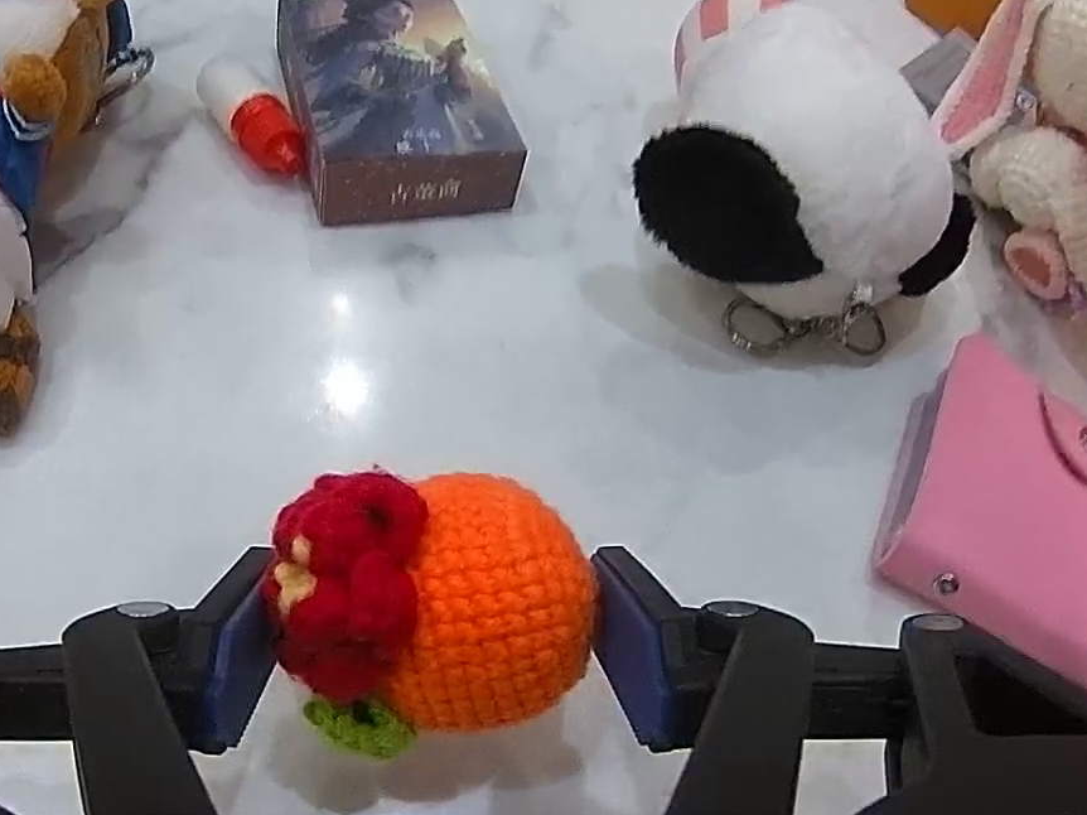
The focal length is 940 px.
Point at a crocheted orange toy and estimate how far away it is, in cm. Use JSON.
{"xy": [441, 599], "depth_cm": 12.3}
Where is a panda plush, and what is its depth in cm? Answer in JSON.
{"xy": [792, 178], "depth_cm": 21.3}
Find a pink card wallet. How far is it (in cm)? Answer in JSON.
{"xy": [1023, 520], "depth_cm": 20.4}
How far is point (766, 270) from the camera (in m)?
0.225
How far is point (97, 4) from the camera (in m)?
0.226
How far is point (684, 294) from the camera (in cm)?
26.3
